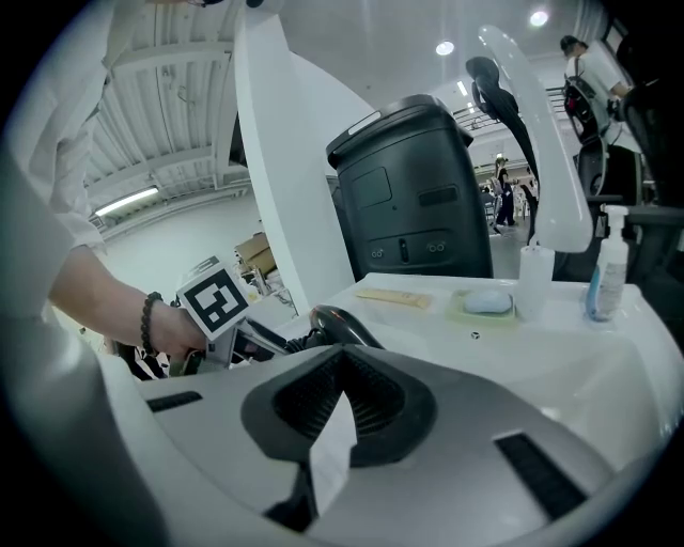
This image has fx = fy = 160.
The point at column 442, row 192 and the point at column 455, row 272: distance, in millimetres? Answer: 264mm
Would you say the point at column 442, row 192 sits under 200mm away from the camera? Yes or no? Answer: no
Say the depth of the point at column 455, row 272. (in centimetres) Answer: 47.9cm
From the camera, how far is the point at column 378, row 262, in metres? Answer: 0.668m
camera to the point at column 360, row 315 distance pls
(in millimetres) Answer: 383mm
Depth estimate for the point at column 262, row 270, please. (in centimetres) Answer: 172.6cm
